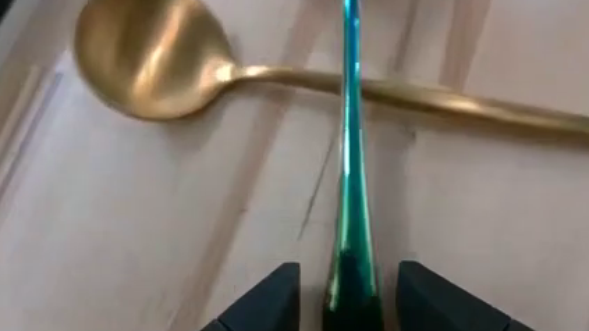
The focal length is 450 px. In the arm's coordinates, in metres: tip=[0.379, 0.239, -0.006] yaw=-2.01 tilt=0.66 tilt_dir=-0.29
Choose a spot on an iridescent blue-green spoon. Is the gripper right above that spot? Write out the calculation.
Iridescent blue-green spoon: at (348, 216)
Spot straight below the gripper: (356, 284)
Offset right in the picture ≈ -0.001 m
Offset up in the picture ≈ 0.015 m
Picture right, in the arm's axes = (cos(yaw), sin(yaw)) = (cos(-2.01), sin(-2.01)) = (-0.425, -0.905)
Picture up, in the arm's axes = (-sin(yaw), cos(yaw)) = (0.905, -0.425)
Move = offset right · picture right + offset up · picture up = -0.001 · (-0.425, -0.905) + 0.015 · (0.905, -0.425) = (0.014, -0.005) m
Target = tip + move = (0.379, 0.239) + (0.014, -0.005) = (0.393, 0.234) m
Length of the move = √(0.014² + (-0.005)²) = 0.015 m
Lined up (within 0.02 m)? 0.015 < 0.02, so yes
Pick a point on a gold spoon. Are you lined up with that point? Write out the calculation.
Gold spoon: at (326, 84)
Spot straight below the gripper: (356, 284)
Offset right in the picture ≈ -0.007 m
Offset up in the picture ≈ 0.054 m
Picture right, in the arm's axes = (cos(yaw), sin(yaw)) = (cos(-2.01), sin(-2.01)) = (-0.425, -0.905)
Picture up, in the arm's axes = (-sin(yaw), cos(yaw)) = (0.905, -0.425)
Move = offset right · picture right + offset up · picture up = -0.007 · (-0.425, -0.905) + 0.054 · (0.905, -0.425) = (0.052, -0.017) m
Target = tip + move = (0.379, 0.239) + (0.052, -0.017) = (0.431, 0.222) m
Length of the move = √(0.052² + (-0.017)²) = 0.055 m
Lined up (within 0.02 m)? 0.055 ≥ 0.02, so no
